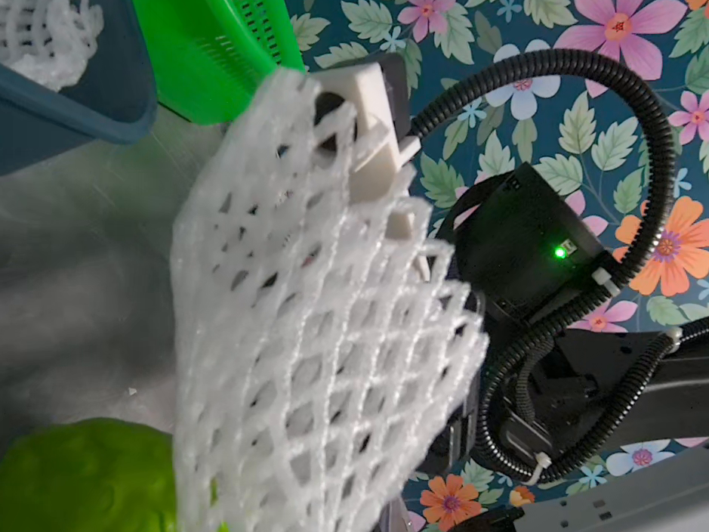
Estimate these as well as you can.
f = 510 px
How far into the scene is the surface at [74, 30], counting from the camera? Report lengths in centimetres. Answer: It's about 19.5 cm away.
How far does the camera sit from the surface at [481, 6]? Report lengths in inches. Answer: Roughly 26.6 in.
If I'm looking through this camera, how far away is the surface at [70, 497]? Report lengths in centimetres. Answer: About 11.6 cm.
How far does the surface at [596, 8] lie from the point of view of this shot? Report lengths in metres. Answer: Estimated at 0.663 m.
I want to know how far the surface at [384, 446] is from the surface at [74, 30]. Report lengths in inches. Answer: About 7.5 in.
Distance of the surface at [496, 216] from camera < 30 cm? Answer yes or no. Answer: yes
